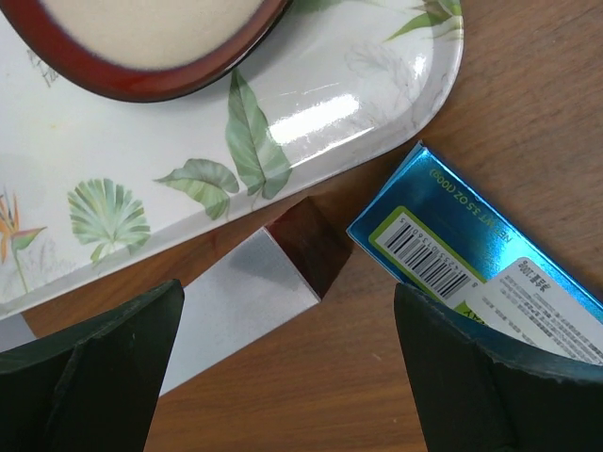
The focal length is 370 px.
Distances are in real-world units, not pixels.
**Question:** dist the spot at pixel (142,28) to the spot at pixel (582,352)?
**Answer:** 24.7 cm

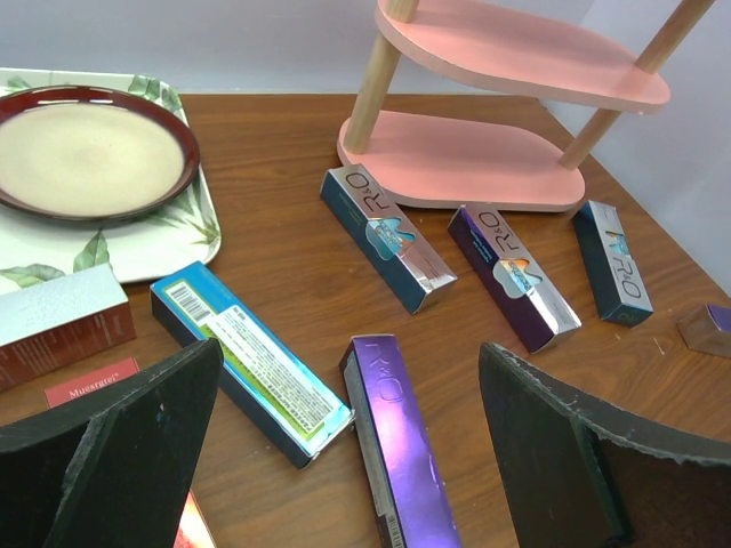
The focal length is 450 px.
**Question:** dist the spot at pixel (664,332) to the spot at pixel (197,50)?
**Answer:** 71.1 cm

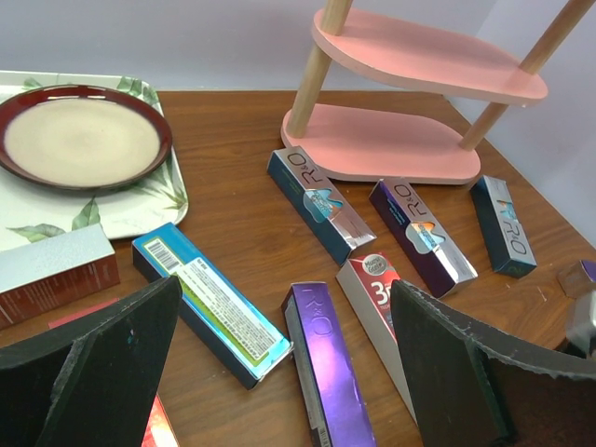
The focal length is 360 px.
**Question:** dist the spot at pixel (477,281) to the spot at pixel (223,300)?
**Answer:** 37.8 cm

